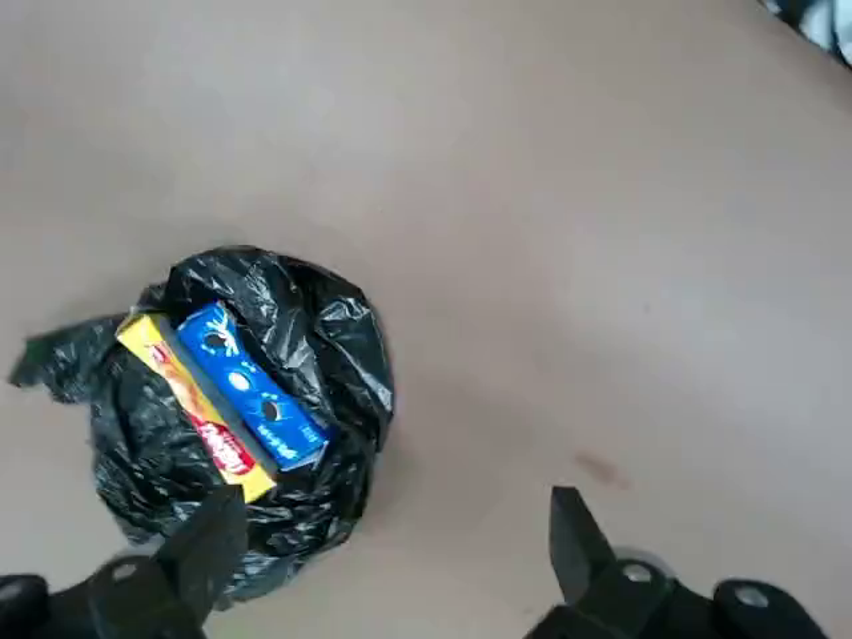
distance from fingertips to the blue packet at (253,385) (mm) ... 381
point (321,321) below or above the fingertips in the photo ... above
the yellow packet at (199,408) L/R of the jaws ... left
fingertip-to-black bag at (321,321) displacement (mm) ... 101 left, 12 up, 349 forward
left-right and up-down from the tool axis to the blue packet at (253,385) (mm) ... 167 left, 50 down
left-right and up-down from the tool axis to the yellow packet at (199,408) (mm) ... 207 left, 63 down
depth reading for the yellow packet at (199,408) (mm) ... 471
